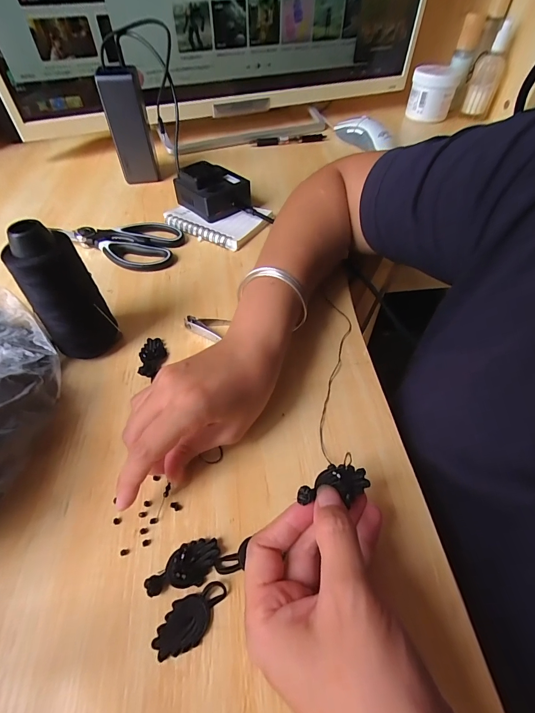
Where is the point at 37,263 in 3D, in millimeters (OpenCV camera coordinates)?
(-156, -63, 232)

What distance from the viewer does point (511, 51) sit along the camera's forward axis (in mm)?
649

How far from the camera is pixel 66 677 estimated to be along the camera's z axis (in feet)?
0.571

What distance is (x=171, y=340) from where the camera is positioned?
1.049ft

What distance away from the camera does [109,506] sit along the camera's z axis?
0.224 m

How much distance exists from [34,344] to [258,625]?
0.247 metres

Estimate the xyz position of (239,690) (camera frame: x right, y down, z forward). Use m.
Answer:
(-0.014, 0.169, 0.172)

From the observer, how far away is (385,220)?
0.923 ft

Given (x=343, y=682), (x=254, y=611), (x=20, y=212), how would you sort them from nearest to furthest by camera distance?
(x=343, y=682) → (x=254, y=611) → (x=20, y=212)

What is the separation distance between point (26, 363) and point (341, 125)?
63.6 centimetres

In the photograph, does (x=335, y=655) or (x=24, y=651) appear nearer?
(x=335, y=655)

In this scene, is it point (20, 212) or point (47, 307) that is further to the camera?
point (20, 212)

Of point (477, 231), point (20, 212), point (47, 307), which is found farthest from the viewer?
point (20, 212)

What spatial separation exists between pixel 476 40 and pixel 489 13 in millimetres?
39

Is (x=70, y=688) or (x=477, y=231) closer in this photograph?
(x=70, y=688)

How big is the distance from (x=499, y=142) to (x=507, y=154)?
0.013 metres

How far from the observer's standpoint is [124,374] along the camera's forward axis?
293 millimetres

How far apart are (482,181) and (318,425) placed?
199 millimetres

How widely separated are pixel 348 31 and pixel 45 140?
57.2 cm

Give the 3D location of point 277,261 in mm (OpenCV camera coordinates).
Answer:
(9, -85, 306)

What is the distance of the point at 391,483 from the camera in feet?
0.774

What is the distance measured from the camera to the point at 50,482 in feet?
0.771

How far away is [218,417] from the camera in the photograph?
21.3cm
